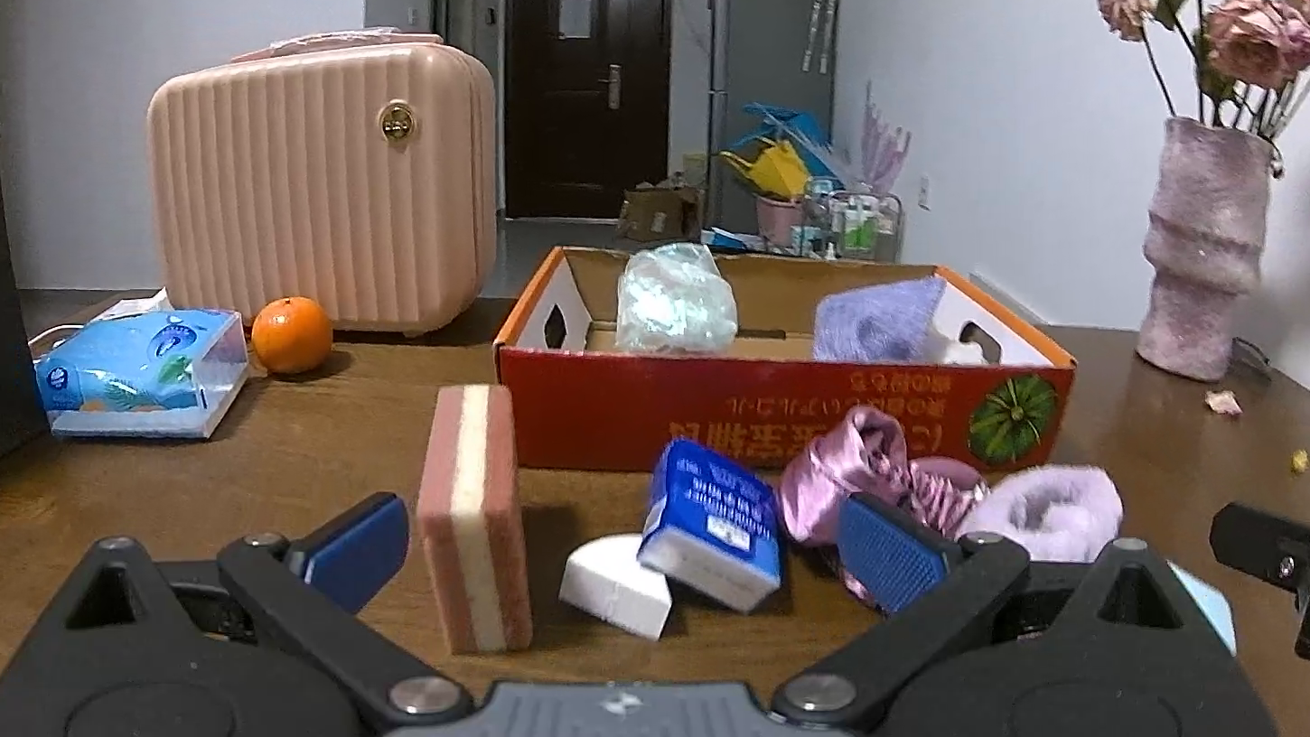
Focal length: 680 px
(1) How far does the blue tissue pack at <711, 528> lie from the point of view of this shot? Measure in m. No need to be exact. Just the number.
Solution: 0.25
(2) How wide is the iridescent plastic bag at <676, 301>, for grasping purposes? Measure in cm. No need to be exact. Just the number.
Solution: 6
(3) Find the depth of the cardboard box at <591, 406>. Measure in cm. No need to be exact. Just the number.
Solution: 34
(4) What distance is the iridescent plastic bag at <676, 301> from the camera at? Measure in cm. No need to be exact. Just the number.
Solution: 33
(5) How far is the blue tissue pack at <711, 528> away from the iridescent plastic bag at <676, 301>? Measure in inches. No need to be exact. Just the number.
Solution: 5
